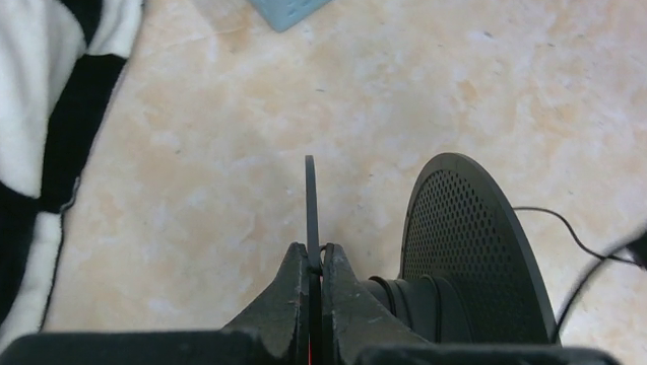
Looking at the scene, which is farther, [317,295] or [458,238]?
[458,238]

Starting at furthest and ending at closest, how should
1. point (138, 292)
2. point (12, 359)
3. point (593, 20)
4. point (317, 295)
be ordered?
1. point (593, 20)
2. point (138, 292)
3. point (317, 295)
4. point (12, 359)

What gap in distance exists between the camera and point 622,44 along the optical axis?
0.391 meters

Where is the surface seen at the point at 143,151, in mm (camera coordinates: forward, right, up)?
(363, -149, 25)

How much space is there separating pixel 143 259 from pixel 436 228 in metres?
0.243

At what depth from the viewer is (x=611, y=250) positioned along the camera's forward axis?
0.353 metres

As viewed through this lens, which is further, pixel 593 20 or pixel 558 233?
pixel 593 20

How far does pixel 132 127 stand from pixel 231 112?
0.083 meters

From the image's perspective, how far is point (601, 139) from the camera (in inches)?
14.67

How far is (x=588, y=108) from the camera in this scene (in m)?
0.378

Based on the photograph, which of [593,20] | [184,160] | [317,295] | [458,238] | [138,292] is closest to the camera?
[317,295]

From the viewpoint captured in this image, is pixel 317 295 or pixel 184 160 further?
pixel 184 160

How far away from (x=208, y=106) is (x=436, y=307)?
268mm

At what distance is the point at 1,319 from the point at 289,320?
33.4 cm

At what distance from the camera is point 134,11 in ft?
1.222

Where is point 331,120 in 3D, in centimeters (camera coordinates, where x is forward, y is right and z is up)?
(37.1, 0.7, 5.2)

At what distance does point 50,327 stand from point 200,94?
22.0cm

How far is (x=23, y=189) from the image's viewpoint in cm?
30.8

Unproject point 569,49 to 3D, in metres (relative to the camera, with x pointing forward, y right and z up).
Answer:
(0.389, 0.216, 0.117)

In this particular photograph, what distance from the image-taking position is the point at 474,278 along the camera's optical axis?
163 mm

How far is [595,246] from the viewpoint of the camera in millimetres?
354

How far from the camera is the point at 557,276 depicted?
0.349 meters

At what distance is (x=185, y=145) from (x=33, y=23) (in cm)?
13.2
